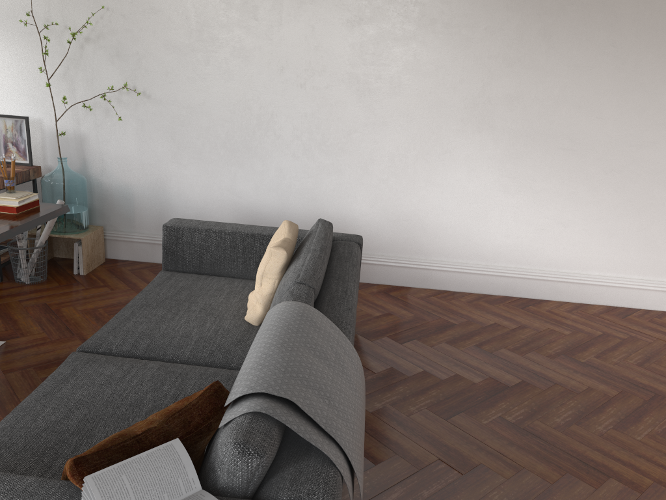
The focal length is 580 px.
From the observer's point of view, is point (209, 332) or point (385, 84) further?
point (385, 84)

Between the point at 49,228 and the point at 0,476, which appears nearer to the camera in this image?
the point at 0,476

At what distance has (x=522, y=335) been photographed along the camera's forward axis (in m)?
3.93

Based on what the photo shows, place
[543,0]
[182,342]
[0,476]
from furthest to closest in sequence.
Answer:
[543,0] → [182,342] → [0,476]

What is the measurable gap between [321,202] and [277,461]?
10.5 feet

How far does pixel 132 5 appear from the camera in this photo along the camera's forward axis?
13.7 feet

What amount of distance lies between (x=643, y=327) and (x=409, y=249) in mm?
1807

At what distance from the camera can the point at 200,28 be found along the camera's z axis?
13.8 feet

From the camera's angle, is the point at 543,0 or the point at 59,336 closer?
the point at 59,336

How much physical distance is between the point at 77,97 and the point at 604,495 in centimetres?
432

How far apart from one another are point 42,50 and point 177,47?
0.93 meters

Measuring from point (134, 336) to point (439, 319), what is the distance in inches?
86.4

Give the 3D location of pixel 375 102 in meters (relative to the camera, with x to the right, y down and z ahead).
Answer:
(0.32, -1.19, 4.28)

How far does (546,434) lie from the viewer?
9.31 ft

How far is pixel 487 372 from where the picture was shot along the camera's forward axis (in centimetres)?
340

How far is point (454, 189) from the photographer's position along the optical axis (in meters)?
4.44

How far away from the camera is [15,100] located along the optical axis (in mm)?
4465

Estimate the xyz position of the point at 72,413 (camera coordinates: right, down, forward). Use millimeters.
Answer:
(-926, 537, 2049)

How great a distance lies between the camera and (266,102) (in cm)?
434

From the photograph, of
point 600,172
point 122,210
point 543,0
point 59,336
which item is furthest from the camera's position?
point 122,210

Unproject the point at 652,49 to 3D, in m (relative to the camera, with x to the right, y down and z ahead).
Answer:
(2.24, -1.49, 4.04)

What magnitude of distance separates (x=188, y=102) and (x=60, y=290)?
166cm

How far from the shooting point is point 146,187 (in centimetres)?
461
